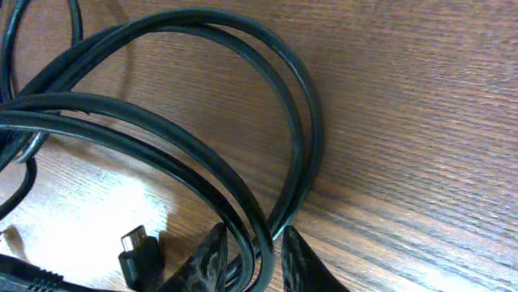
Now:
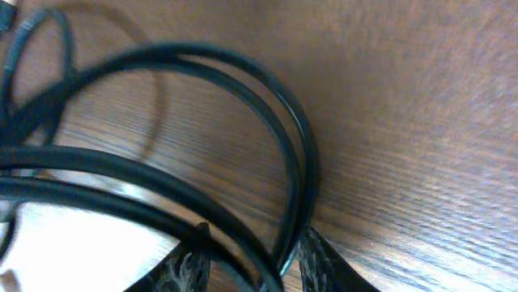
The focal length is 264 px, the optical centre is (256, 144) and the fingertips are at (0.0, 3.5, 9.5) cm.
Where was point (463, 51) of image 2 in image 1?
[474, 37]
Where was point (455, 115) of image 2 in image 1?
[464, 98]
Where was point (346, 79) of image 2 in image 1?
[359, 63]
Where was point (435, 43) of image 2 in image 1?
[447, 29]
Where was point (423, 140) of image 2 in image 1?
[432, 122]
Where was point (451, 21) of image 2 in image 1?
[462, 8]
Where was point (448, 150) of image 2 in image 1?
[456, 131]
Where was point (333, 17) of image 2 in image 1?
[349, 3]
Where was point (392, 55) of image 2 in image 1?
[405, 40]
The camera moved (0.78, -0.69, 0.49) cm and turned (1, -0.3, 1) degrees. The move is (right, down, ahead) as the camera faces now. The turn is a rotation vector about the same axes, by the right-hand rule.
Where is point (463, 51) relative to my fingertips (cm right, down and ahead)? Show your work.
Match in image 1: (474, 37)
Lens distortion: small
With the camera's turn undone = (474, 37) rotated by (-1, 0.3, -1) degrees = (473, 38)
Shift in y = 38 - 51 = -13 px
Pixels from centre = 38 - 144 = -106 px
Depth = (focal length * move down - pixels from centre * move ahead) / shift = (264 * (-0.69) - (-106) * 0.49) / (-13) = (-182.16 - (-51.94)) / (-13) = -130.22 / (-13) = 10.0 cm
Right of the camera ≈ 8.0 cm
Down from the camera ≈ -3.6 cm
From the fingertips = (right, down, depth) - fingertips = (8.0, -3.6, 10.0) - (0.0, 3.5, 9.5) = (8.0, -7.1, 0.5) cm
Between the fingers? no
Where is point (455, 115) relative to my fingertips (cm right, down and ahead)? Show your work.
Match in image 1: (464, 98)
Lens distortion: small
With the camera's turn undone = (464, 98) rotated by (-1, 0.3, -1) degrees = (465, 99)
Shift in y = 99 - 115 = -16 px
Pixels from centre = 99 - 144 = -45 px
Depth = (focal length * move down - pixels from centre * move ahead) / shift = (264 * (-0.69) - (-45) * 0.49) / (-16) = (-182.16 - (-22.05)) / (-16) = -160.11 / (-16) = 10.0 cm
Right of the camera = (x - centre x) * depth / focal length = (455 - 256) * 10.0 / 264 = 7.5 cm
Down from the camera = (y - centre y) * depth / focal length = (115 - 144) * 10.0 / 264 = -1.1 cm
From the fingertips = (right, down, depth) - fingertips = (7.5, -1.1, 10.0) - (0.0, 3.5, 9.5) = (7.5, -4.6, 0.5) cm
Between the fingers? no
